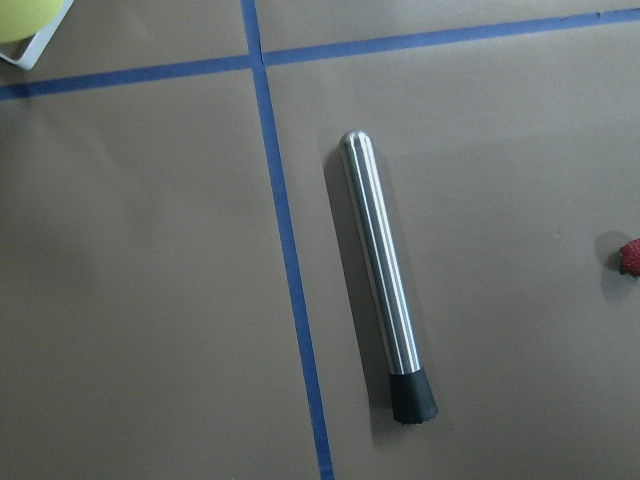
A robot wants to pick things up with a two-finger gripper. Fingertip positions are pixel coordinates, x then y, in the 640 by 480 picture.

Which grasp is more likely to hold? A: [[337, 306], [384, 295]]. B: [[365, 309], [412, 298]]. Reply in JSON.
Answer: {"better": "B", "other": "finger_hits_object"}

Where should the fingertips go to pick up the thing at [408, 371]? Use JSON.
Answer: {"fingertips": [[352, 280], [412, 268]]}

